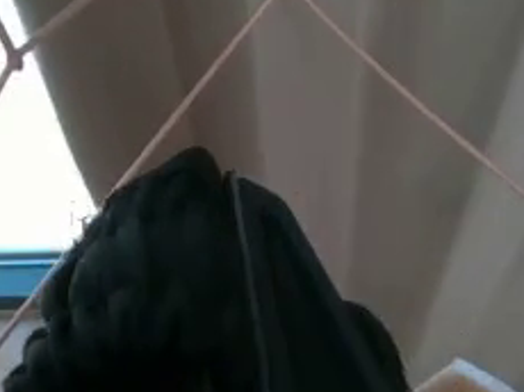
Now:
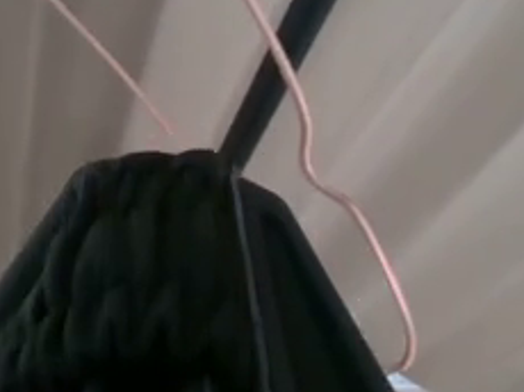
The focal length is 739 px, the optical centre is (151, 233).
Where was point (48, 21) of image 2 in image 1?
[371, 94]
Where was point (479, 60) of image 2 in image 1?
out of view
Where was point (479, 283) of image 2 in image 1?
out of view
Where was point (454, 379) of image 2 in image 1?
out of view
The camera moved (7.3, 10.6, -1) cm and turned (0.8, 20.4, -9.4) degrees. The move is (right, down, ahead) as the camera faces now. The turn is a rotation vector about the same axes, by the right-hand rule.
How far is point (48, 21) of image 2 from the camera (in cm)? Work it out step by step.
Match in image 1: (371, 94)
Lens distortion: small
With the camera's turn undone = (371, 94) rotated by (-0.8, -20.4, 9.4) degrees = (120, 126)
Parallax in y = 126 - 21 = 105 px
Pixels from centre = 126 - 233 = -107 px
Depth = (focal length * move down - pixels from centre * move ahead) / parallax = (739 * 10.6 - (-107) * (-1)) / 105 = (7833.4 - 107) / 105 = 7726.4 / 105 = 73.6 cm
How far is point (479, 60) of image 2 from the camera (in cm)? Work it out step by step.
Match in image 1: out of view, so can't triangulate
Depth by eye ≈ 66.2 cm
